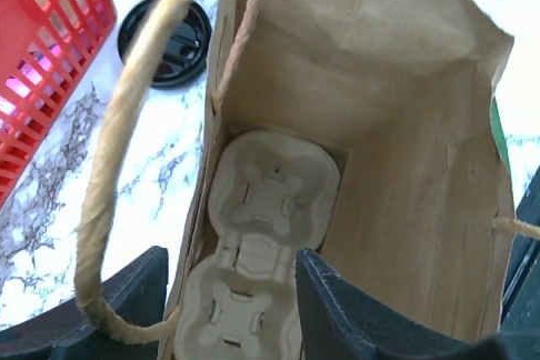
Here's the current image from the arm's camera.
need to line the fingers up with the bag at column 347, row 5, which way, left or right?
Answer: right
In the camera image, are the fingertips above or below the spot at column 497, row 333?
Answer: above
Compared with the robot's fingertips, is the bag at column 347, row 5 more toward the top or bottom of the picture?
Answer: top
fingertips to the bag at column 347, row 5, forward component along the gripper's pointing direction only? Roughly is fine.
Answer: 0.15 meters
